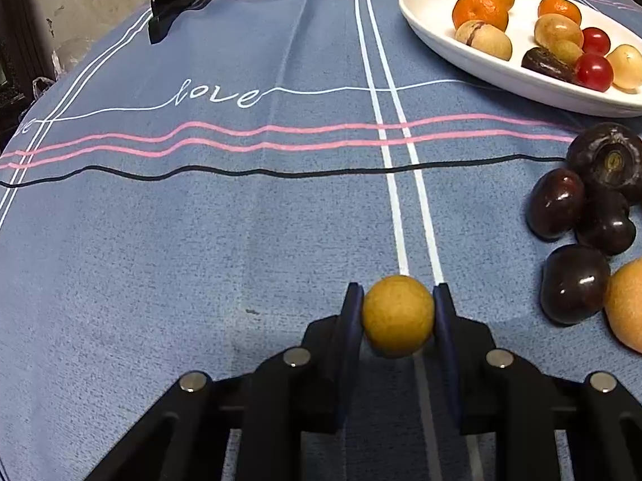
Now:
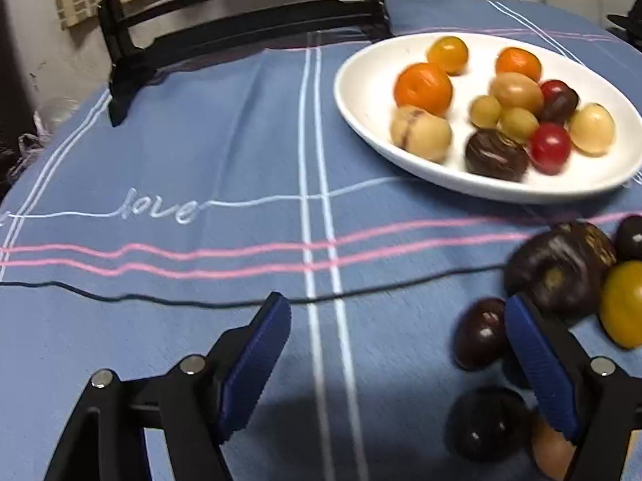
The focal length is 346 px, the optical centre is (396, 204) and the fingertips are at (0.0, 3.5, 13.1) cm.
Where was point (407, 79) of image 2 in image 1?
[467, 1]
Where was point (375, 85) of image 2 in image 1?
[431, 10]
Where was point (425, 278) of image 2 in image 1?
[496, 158]
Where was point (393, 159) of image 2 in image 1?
[458, 61]
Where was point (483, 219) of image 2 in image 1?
[538, 122]
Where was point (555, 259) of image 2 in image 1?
[615, 143]
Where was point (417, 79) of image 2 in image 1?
[477, 3]
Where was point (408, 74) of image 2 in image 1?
out of view
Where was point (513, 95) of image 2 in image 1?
[558, 31]
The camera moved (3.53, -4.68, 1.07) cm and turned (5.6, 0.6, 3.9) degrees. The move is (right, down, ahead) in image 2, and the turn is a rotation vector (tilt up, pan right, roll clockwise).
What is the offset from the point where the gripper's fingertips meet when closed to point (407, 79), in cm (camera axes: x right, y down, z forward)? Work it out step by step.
Same point in image 1: (467, 1)
Lens distortion: too large to triangulate
Estimated depth ≈ 23.6 cm
Right of the camera ≈ 0.8 cm
Down from the camera ≈ -8.9 cm
From the fingertips = (right, down, depth) - fingertips = (0.8, -8.9, 23.6) - (0.0, 3.5, 13.1) = (0.8, -12.4, 10.5) cm
Between the fingers? no
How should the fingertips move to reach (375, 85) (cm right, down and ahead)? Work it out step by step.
Same point in image 1: (431, 10)
Lens distortion: too large to triangulate
Estimated depth ≈ 28.9 cm
Right of the camera ≈ -1.8 cm
Down from the camera ≈ -10.3 cm
From the fingertips = (right, down, depth) - fingertips = (-1.8, -10.3, 28.9) - (0.0, 3.5, 13.1) = (-1.8, -13.8, 15.8) cm
Between the fingers? no
